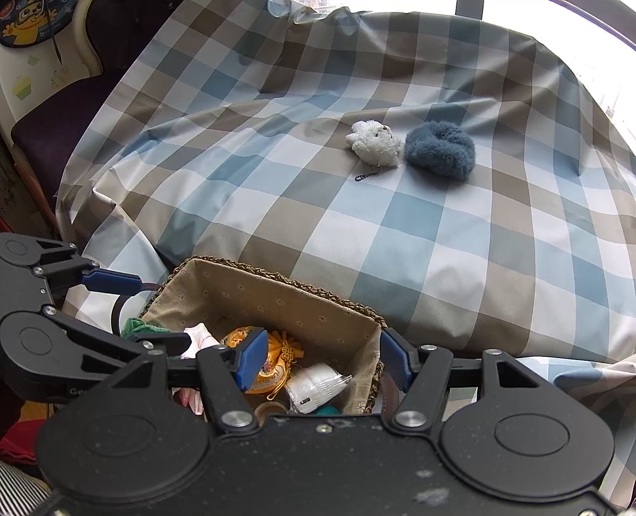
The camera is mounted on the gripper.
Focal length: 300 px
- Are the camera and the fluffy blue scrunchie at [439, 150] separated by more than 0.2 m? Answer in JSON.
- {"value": true}
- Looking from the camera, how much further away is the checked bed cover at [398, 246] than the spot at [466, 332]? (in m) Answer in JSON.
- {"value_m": 0.045}
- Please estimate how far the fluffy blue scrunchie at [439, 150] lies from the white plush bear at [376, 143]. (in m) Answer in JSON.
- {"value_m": 0.080}
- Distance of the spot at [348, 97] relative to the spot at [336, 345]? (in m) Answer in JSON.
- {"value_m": 0.459}
